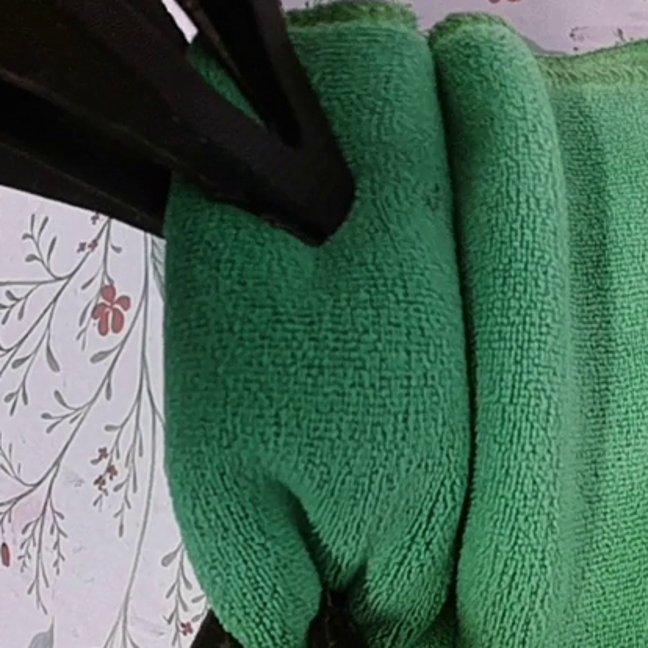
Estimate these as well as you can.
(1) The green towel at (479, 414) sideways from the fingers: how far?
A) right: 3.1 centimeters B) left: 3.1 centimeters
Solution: A
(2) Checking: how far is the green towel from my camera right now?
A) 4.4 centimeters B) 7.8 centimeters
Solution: B
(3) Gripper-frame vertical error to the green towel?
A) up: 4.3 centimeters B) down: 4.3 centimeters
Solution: A
